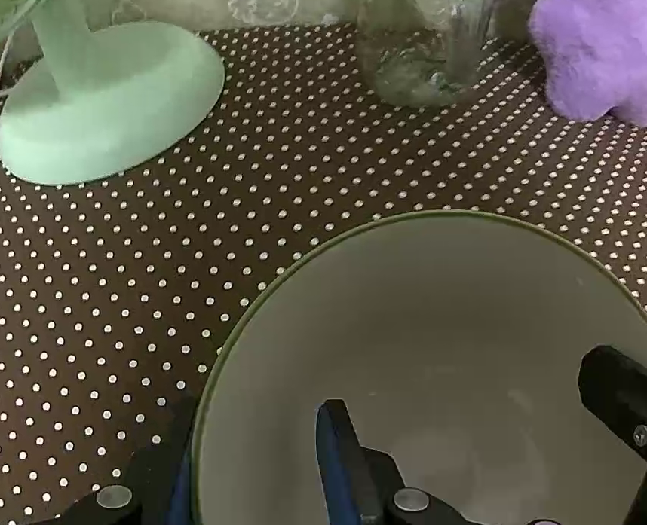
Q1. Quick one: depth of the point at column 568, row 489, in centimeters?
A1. 11.8cm

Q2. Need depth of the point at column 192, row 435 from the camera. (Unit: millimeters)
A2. 90mm

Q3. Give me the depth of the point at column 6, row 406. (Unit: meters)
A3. 0.174m

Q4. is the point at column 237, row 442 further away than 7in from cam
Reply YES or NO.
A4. NO

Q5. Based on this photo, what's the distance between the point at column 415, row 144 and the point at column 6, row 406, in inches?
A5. 10.4in

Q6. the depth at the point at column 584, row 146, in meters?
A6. 0.284m

